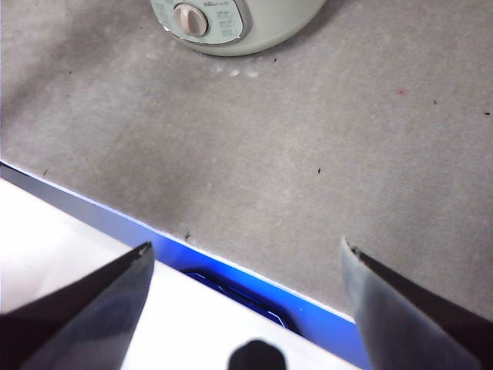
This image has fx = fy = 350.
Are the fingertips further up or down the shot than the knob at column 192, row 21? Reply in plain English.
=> The fingertips are further down in the shot.
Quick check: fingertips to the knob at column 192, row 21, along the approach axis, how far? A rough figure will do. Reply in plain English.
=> The knob at column 192, row 21 is 30 centimeters ahead.
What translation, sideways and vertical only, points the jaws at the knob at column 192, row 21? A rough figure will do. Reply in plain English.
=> Jog 6 centimeters left and 10 centimeters up.
